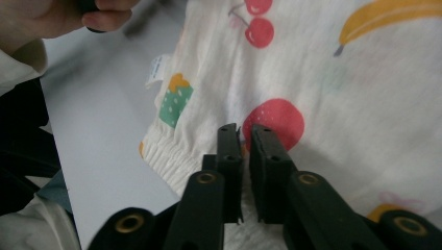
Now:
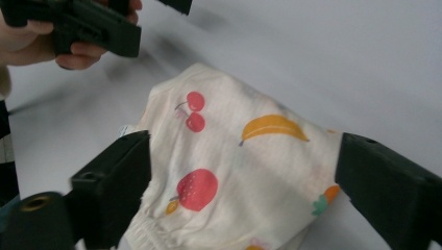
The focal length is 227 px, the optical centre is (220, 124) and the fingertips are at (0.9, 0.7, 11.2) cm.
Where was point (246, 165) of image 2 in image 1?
[349, 83]
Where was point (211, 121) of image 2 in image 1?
[283, 26]
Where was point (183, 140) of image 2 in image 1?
[245, 59]
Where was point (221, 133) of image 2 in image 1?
[301, 43]
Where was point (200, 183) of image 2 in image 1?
[275, 120]
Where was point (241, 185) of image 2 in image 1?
[342, 116]
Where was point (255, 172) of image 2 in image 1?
[369, 92]
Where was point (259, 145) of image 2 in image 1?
[374, 47]
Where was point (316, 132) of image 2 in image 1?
out of view
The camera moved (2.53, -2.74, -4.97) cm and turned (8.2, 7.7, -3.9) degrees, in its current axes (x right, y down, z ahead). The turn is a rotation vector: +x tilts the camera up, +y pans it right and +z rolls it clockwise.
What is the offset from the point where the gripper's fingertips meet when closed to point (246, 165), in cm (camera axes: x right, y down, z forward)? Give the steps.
In image 1: (349, 83)
Lens distortion: small
Corrected for the turn = (349, 83) rotated by (-8.2, -7.7, 3.9) degrees = (311, 125)
Shift in x = 311 - 246 = 65 px
Pixels from centre = 311 - 220 = 91 px
Depth = (focal length · move right - pixels from centre · move ahead) / shift = (227 · 2.53 - 91 · (-4.97)) / 65 = (574.31 - (-452.27)) / 65 = 1026.58 / 65 = 15.8 cm
Right of the camera = (x - centre x) · depth / focal length = (246 - 220) · 15.8 / 227 = 1.8 cm
Down from the camera = (y - centre y) · depth / focal length = (165 - 124) · 15.8 / 227 = 2.9 cm
From the fingertips = (right, down, depth) - fingertips = (1.8, 2.9, 15.8) - (0.9, 0.7, 11.2) = (0.9, 2.2, 4.6) cm
Would closing now pinch that exact spot? no
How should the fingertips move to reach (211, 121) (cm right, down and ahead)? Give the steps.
In image 1: (283, 26)
Lens distortion: small
Corrected for the turn = (283, 26) rotated by (-8.2, -7.7, 3.9) degrees = (254, 68)
Shift in y = 68 - 121 = -53 px
Pixels from centre = 68 - 124 = -56 px
Depth = (focal length · move down - pixels from centre · move ahead) / shift = (227 · (-2.74) - (-56) · (-4.97)) / (-53) = (-621.98 - 278.32) / (-53) = -900.3 / (-53) = 17.0 cm
Right of the camera = (x - centre x) · depth / focal length = (211 - 220) · 17.0 / 227 = -0.7 cm
Down from the camera = (y - centre y) · depth / focal length = (121 - 124) · 17.0 / 227 = -0.2 cm
From the fingertips = (right, down, depth) - fingertips = (-0.7, -0.2, 17.0) - (0.9, 0.7, 11.2) = (-1.6, -0.9, 5.8) cm
Would closing now pinch that exact spot? no
